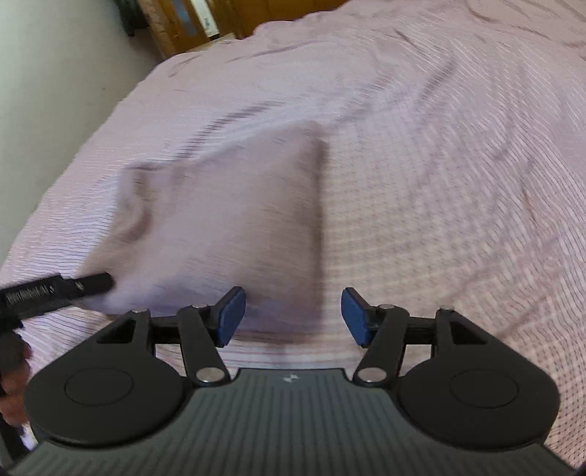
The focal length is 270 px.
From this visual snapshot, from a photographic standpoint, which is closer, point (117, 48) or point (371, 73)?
point (371, 73)

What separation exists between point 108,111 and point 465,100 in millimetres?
2541

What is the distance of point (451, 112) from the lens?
0.919 feet

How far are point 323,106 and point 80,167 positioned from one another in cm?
68.1

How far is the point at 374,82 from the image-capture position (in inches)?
14.45

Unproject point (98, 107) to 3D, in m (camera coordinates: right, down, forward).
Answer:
(-1.664, -1.106, 1.625)

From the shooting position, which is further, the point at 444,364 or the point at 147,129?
the point at 147,129

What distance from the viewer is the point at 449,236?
183 millimetres

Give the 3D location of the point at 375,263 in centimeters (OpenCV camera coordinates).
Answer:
(5.8, 1.8, 19.2)

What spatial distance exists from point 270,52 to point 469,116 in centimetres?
60.7

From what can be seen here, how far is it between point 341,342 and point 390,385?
11.9 centimetres

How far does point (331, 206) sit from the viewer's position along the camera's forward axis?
0.781ft

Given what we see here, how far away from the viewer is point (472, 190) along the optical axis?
20.3cm

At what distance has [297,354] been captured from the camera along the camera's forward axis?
0.172 m

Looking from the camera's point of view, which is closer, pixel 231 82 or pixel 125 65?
pixel 231 82

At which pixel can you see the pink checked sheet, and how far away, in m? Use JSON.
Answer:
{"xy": [457, 182], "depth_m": 0.213}

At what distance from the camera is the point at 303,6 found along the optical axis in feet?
5.552

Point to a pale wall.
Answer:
(55, 73)

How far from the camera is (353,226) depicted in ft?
0.714
